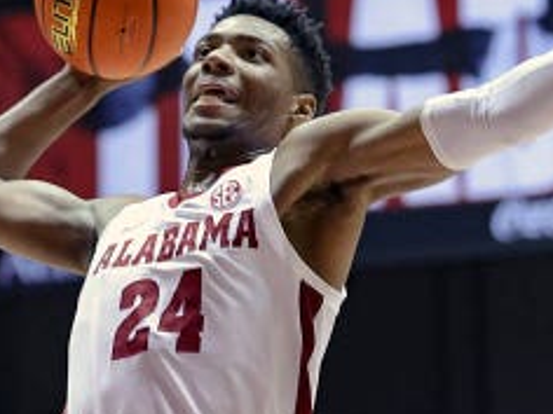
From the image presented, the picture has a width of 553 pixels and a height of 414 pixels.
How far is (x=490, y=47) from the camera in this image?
13500mm

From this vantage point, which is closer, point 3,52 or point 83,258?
point 83,258

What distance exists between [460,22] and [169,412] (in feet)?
31.7

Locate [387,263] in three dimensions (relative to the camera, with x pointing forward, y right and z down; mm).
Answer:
(13328, 579, 293)

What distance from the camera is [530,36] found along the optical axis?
13.5 metres

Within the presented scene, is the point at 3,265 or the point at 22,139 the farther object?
the point at 3,265

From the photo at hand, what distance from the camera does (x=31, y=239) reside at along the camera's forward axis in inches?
186

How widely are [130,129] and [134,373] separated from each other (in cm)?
995

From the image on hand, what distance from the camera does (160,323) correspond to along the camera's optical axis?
4.23 m

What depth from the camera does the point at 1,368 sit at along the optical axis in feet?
75.5

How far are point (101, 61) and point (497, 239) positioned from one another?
28.7 ft

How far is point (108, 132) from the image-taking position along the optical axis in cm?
1414

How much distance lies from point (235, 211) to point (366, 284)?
18.1m

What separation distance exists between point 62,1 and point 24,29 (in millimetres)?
9795

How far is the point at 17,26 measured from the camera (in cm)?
1439

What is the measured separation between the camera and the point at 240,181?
4.31m

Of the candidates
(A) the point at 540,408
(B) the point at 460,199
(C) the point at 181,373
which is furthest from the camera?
(A) the point at 540,408

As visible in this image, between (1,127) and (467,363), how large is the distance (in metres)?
17.0

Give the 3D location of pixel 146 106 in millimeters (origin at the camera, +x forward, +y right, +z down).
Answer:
(14101, -717, -555)

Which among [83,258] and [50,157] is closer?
[83,258]

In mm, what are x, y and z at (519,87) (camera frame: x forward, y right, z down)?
(3927, 371, -183)

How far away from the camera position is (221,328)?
4200 mm

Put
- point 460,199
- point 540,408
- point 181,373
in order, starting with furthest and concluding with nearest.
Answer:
point 540,408
point 460,199
point 181,373
